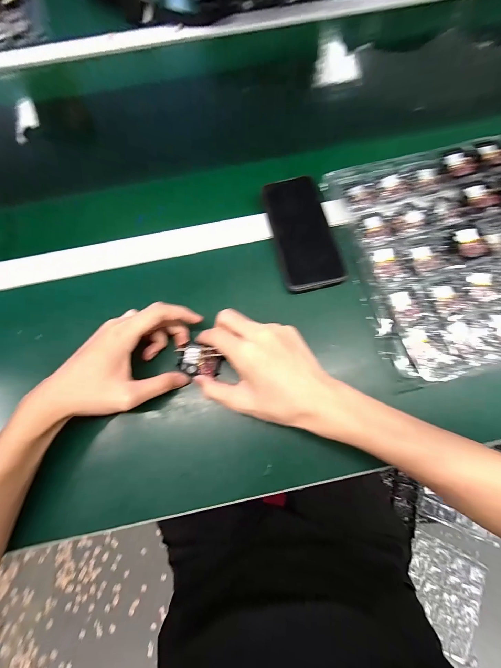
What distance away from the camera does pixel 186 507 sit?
291 mm

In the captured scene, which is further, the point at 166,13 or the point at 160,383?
the point at 166,13

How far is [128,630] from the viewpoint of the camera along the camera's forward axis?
0.859m

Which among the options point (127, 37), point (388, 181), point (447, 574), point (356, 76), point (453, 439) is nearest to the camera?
point (453, 439)

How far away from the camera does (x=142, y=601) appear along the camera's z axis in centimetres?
87.6

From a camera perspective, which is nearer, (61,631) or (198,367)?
(198,367)

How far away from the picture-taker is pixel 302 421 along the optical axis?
25.8 cm

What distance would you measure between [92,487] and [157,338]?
0.572ft

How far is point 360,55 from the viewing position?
0.663 metres

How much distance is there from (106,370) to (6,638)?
4.255 feet

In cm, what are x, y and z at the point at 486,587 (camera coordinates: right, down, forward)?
(70.6, 75.8, 82.7)

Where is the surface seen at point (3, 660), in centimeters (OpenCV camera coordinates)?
(-77.3, 102.4, 86.6)

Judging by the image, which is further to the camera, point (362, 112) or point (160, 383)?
point (362, 112)

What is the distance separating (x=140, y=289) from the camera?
1.269 feet

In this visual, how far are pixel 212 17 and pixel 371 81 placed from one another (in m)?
0.423

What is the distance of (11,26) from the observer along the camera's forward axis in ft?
1.630

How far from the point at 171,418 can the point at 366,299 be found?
272 mm

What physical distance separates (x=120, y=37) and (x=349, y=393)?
0.716 metres

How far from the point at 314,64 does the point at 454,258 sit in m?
0.667

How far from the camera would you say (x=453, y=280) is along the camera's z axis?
1.084 ft

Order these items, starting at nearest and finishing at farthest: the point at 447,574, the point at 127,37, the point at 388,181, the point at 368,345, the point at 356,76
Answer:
the point at 368,345, the point at 388,181, the point at 127,37, the point at 356,76, the point at 447,574

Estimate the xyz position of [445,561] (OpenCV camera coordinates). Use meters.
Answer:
(0.601, 0.703, 0.853)

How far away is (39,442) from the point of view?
0.263 metres
